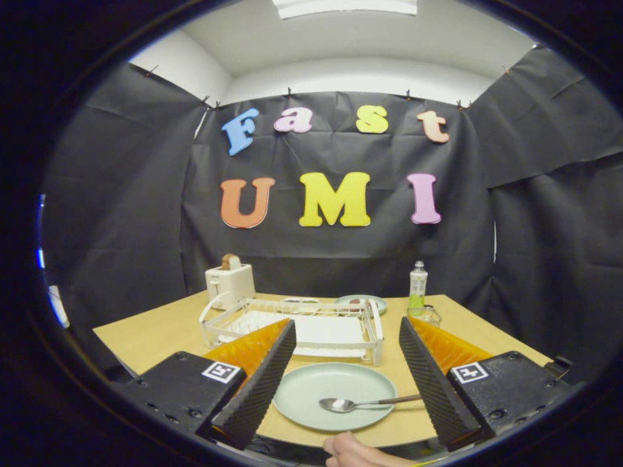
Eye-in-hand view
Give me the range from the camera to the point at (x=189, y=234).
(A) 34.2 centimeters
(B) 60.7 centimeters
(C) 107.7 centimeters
(C)
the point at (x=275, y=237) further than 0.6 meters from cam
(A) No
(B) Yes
(B)
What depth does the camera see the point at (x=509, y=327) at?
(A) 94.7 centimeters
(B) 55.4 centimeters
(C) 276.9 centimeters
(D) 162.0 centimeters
(B)
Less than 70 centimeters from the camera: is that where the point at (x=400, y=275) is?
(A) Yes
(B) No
(B)
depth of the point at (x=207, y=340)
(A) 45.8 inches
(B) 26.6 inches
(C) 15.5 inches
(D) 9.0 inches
(C)
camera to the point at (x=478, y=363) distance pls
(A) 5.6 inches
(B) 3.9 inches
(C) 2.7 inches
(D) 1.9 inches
(D)
